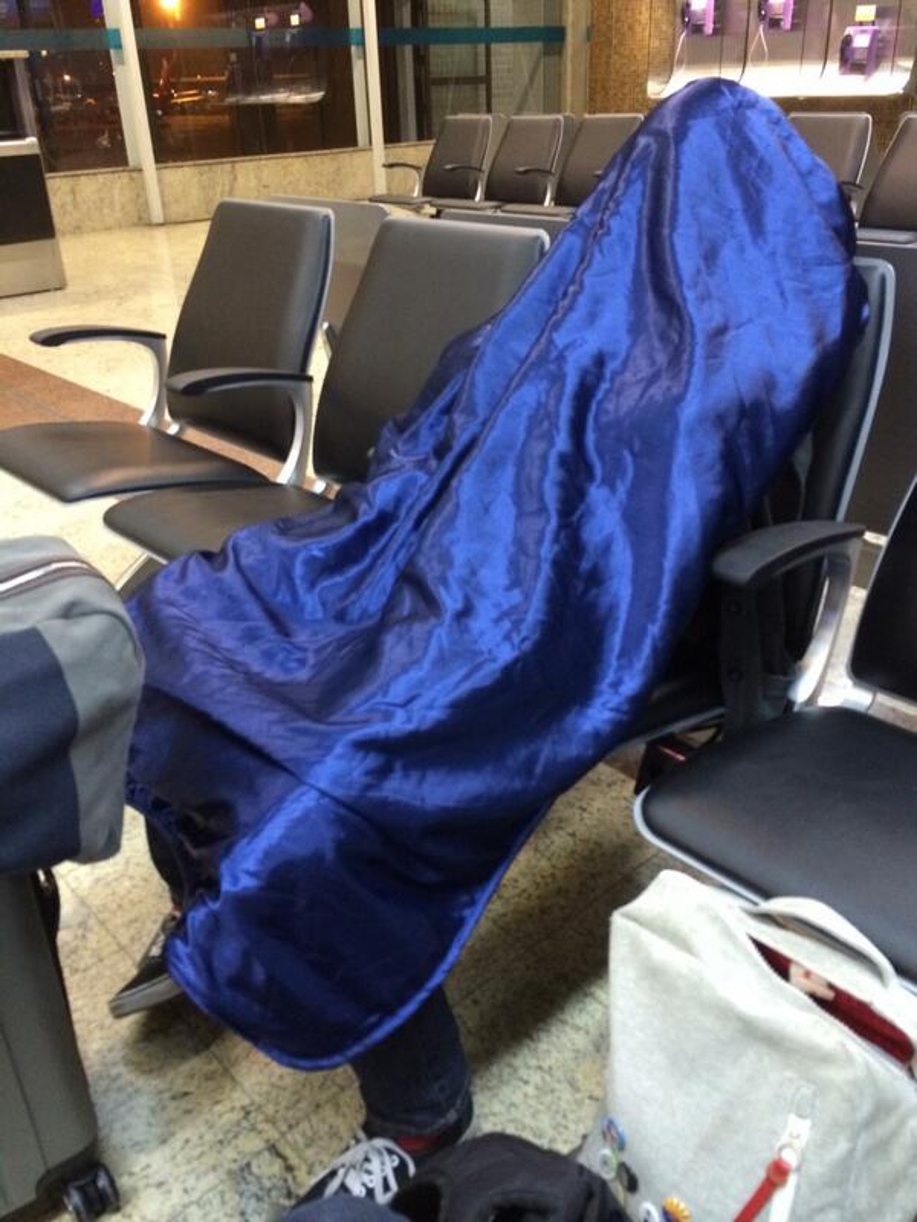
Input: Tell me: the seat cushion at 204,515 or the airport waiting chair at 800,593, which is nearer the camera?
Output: I'd say the airport waiting chair.
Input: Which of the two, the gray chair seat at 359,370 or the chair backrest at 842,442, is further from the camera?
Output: Looks like the gray chair seat.
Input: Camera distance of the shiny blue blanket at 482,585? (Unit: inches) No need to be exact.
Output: The depth is 70 in.
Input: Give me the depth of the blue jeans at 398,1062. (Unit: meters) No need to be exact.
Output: 1.72 m from the camera.
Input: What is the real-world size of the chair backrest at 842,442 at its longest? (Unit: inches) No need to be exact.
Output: Looks like 19 in.
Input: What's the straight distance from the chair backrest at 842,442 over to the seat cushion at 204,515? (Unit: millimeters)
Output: 996 mm or so.
